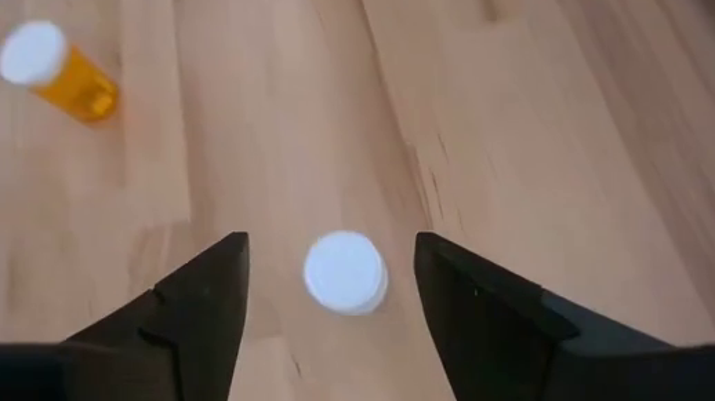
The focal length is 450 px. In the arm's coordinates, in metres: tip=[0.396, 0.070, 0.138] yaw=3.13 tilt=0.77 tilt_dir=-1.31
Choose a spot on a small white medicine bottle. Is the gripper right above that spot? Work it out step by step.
Small white medicine bottle: pixel (344, 270)
Spot straight below the gripper: (370, 287)
Gap right in the image ≈ -0.010 m
Gap up in the image ≈ 0.006 m
Image right, in the arm's axes = (cos(yaw), sin(yaw)) = (cos(3.13), sin(3.13)) = (-1.000, 0.012)
Image up, in the arm's axes = (-sin(yaw), cos(yaw)) = (-0.012, -1.000)
Move = gap right * image right + gap up * image up = -0.010 * (-1.000, 0.012) + 0.006 * (-0.012, -1.000) = (0.010, -0.006) m
New position = tip + move = (0.396, 0.070) + (0.010, -0.006) = (0.406, 0.064) m
Length of the move = sqrt(0.010^2 + (-0.006)^2) = 0.012 m
Lined up (within 0.02 m)? 0.012 < 0.02, so yes
